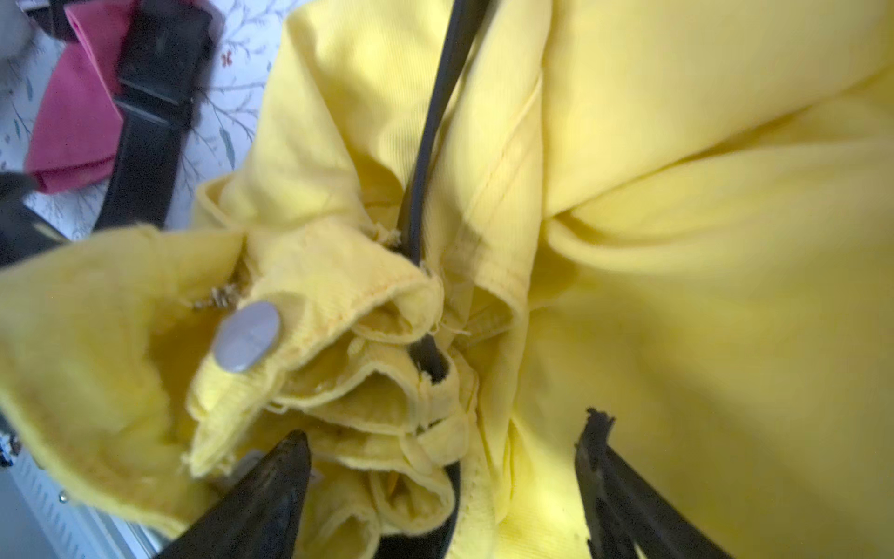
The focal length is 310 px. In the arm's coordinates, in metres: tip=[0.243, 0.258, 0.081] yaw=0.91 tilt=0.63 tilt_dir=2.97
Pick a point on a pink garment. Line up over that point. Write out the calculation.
Pink garment: at (76, 132)
Where the gripper would land: (451, 444)
Offset right in the picture ≈ -0.330 m
Offset up in the picture ≈ 0.168 m
Picture right, in the arm's axes = (cos(yaw), sin(yaw)) = (cos(0.91), sin(0.91)) = (0.614, 0.790)
Picture up, in the arm's axes = (-sin(yaw), cos(yaw)) = (-0.790, 0.614)
Move = offset right × picture right + offset up × picture up = -0.330 × (0.614, 0.790) + 0.168 × (-0.790, 0.614) = (-0.335, -0.158) m
Goal = tip + move = (0.243, 0.258) + (-0.335, -0.158) = (-0.092, 0.100) m
Distance to move = √((-0.335)² + (-0.158)²) = 0.370 m
Already lined up (within 0.02 m)? 0.370 ≥ 0.02, so no
